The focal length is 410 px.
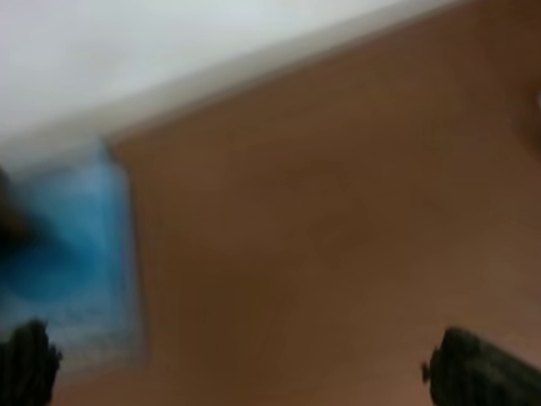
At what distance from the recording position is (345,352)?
39.9cm

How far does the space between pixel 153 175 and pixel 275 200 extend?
162mm

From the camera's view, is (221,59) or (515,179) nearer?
(515,179)

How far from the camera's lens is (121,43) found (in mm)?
498

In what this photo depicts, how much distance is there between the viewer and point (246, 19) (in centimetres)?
51.5

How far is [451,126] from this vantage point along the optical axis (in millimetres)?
460

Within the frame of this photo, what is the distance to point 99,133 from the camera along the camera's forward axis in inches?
21.34

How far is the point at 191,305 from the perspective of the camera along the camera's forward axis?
43.9 centimetres

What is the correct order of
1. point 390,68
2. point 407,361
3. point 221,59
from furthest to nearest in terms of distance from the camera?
point 221,59 → point 390,68 → point 407,361

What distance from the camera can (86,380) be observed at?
43.0 centimetres

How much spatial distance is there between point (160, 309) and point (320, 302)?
17.5 cm

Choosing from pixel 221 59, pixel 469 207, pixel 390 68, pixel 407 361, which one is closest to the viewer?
pixel 407 361

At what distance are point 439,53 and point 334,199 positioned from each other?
225 mm

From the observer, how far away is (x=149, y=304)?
44.8 cm

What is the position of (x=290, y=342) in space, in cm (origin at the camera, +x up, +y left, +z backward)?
(-14.0, -1.9, -41.0)

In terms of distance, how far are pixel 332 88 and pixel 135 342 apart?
0.38m

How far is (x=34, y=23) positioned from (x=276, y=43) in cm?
29.7

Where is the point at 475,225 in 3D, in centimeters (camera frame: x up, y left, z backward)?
(-2.2, -20.5, -42.0)

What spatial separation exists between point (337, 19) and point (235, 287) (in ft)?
1.23

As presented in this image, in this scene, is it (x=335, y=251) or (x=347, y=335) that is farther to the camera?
(x=335, y=251)

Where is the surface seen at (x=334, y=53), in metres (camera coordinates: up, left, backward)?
(0.193, -0.081, -0.521)

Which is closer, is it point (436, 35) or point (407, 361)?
point (407, 361)

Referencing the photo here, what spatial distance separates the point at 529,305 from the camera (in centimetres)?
38.8
